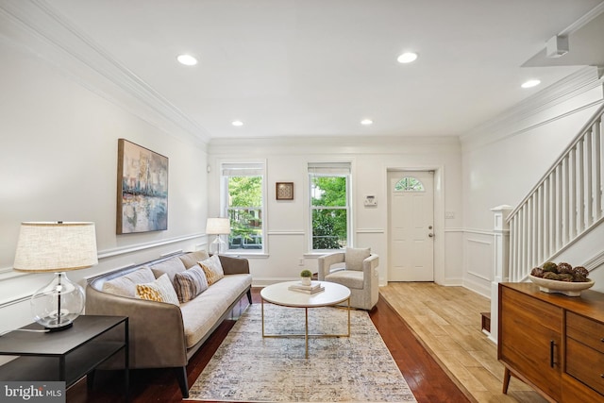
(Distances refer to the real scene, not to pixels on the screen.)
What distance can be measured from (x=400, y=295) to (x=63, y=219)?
4163mm

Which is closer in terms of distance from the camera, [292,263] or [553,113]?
[553,113]

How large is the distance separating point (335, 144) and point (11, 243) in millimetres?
4297

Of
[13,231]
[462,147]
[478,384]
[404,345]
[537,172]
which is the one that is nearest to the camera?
[13,231]

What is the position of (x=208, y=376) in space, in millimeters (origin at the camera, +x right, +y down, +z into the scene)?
(-730, 1357, 2326)

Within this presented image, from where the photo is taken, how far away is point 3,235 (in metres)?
1.71

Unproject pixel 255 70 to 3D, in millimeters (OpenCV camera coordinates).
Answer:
(-419, -1176, 2684)

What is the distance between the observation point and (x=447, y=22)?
2.01 m

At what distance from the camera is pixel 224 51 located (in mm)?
2365

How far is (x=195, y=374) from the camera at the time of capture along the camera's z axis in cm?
236

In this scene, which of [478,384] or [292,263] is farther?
[292,263]

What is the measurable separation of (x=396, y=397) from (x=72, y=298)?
2149 mm

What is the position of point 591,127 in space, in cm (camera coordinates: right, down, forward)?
(206, -52, 213)

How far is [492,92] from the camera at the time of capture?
325cm

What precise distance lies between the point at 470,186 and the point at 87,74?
5.16 metres

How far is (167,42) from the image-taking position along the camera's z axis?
88.1 inches

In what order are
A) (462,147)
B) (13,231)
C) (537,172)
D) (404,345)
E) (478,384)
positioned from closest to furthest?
(13,231) → (478,384) → (404,345) → (537,172) → (462,147)

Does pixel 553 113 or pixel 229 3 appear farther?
pixel 553 113

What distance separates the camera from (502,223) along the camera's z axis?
2.90 metres

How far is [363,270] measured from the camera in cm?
384

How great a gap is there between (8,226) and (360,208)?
437 cm

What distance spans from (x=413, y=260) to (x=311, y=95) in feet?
11.5

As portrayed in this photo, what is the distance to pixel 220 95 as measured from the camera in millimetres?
3291
